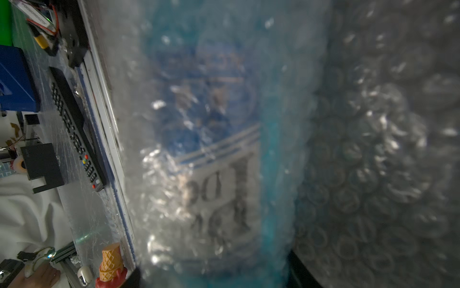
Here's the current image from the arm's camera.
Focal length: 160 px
In the wrist camera view, aligning the jaws with the bubble wrap at <377, 224> takes a move of 6.4 cm right and 3.1 cm up.
